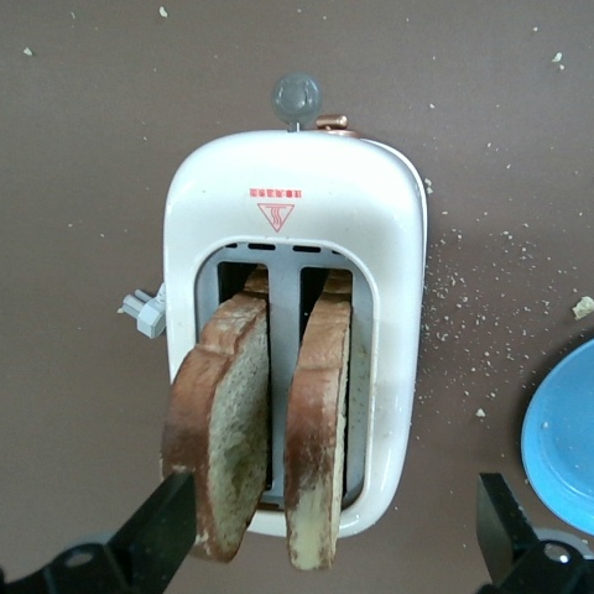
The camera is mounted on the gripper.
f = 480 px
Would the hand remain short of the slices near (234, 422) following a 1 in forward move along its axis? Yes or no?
Yes

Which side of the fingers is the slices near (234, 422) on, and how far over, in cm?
4.8 cm left or so.

